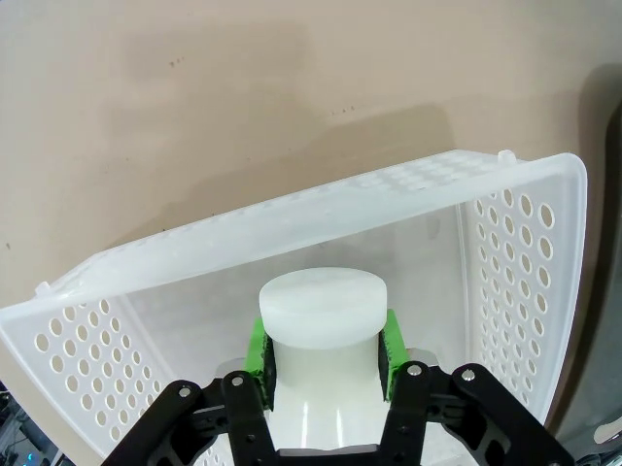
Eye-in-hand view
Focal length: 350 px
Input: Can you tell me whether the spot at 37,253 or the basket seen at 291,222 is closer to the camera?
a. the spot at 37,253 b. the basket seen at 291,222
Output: b. the basket seen at 291,222
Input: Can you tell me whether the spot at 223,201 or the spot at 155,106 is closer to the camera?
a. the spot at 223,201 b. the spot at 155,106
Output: b. the spot at 155,106
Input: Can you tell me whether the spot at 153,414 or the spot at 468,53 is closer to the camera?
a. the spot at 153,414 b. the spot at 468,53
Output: a. the spot at 153,414
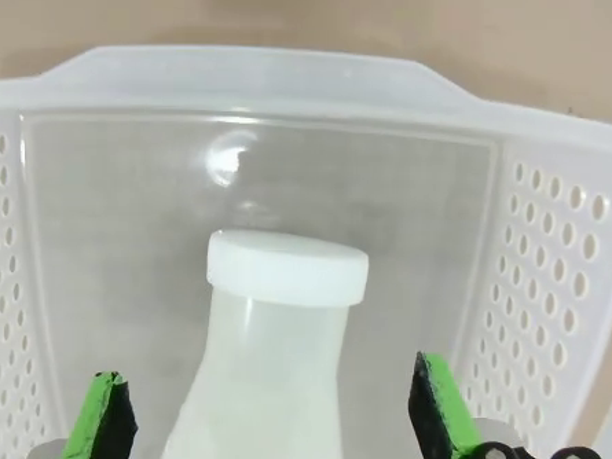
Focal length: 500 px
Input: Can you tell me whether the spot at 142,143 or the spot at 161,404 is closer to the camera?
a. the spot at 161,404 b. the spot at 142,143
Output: b. the spot at 142,143
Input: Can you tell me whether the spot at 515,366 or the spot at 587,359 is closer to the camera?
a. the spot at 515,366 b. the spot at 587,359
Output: b. the spot at 587,359
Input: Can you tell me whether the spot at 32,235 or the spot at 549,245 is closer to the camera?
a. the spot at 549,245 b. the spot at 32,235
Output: a. the spot at 549,245
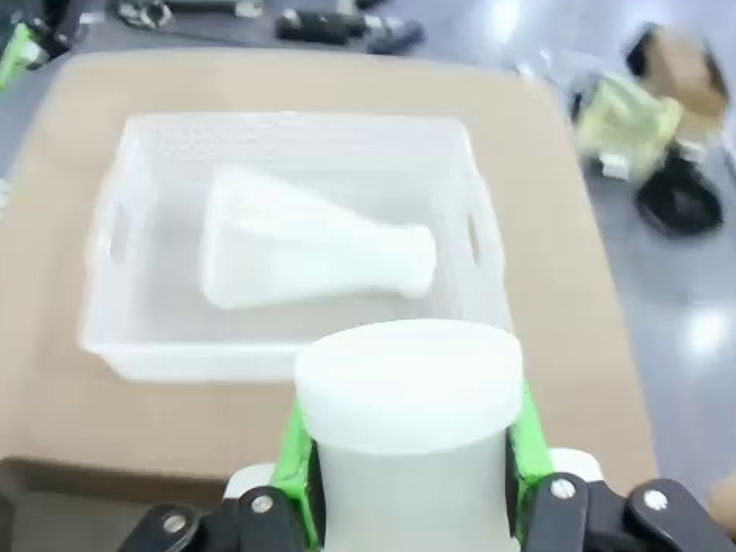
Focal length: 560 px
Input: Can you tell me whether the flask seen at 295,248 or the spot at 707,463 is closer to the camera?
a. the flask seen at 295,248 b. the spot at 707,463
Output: a. the flask seen at 295,248
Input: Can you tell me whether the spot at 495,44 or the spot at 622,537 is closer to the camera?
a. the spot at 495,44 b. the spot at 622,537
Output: b. the spot at 622,537
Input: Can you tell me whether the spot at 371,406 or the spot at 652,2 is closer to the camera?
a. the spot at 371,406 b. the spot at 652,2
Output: a. the spot at 371,406
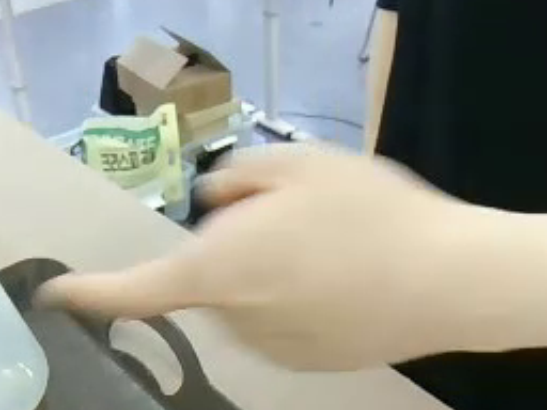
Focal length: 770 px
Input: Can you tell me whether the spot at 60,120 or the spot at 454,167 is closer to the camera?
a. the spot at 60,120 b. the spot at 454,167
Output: b. the spot at 454,167
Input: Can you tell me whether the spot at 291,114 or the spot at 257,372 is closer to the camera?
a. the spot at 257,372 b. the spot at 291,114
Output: a. the spot at 257,372
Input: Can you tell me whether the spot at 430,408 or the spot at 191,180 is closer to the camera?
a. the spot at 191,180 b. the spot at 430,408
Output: b. the spot at 430,408
